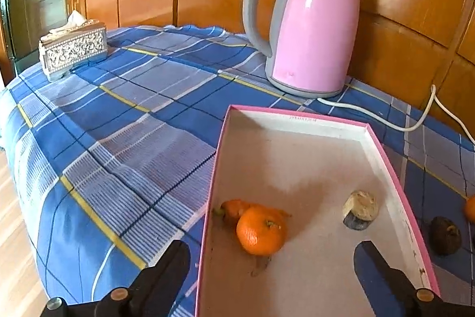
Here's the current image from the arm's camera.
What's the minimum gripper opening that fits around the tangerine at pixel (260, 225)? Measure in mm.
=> 37 mm
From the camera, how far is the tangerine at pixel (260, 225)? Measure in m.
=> 0.174 m
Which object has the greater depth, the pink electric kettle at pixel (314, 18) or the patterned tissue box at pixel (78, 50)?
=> the patterned tissue box
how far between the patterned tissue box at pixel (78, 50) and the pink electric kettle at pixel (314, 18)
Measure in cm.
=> 49.1 cm
